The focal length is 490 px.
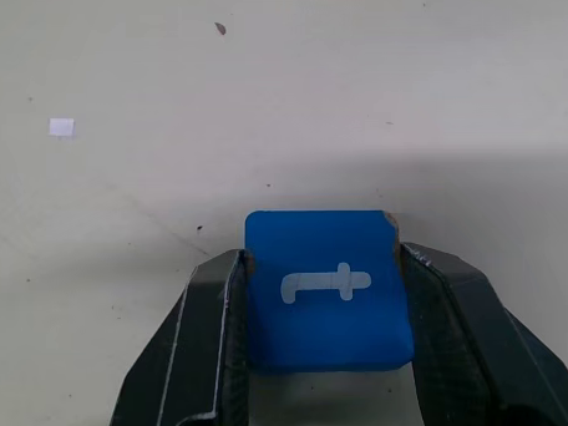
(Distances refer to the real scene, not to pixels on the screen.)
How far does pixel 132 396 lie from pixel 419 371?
0.153 feet

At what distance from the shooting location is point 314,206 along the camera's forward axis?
0.118 metres

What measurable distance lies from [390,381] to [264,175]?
0.182ft

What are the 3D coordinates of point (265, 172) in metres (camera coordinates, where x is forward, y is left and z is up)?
(0.121, 0.004, 0.010)

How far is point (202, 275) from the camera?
0.078m

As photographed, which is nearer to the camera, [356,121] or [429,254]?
[429,254]

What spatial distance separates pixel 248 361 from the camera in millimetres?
83

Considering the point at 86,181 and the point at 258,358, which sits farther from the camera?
the point at 86,181

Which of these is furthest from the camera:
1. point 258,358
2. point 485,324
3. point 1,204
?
point 1,204

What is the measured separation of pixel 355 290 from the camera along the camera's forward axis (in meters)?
0.097

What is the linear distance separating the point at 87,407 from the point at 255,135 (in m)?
0.073

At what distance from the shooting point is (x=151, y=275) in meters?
0.109

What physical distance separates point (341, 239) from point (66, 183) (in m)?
0.067

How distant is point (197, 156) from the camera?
0.122 meters

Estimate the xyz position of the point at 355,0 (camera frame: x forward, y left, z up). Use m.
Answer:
(0.149, -0.021, 0.064)

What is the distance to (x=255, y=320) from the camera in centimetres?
9.4

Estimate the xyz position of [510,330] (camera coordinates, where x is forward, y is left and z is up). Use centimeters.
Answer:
(6.6, -3.1, -1.6)

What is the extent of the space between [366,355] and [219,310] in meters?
0.033

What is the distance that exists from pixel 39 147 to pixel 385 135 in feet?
0.285

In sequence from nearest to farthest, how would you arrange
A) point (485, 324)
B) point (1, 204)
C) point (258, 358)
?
point (485, 324) < point (258, 358) < point (1, 204)

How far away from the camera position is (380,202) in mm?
119

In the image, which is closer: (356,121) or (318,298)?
(318,298)

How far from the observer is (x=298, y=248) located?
4.03 inches
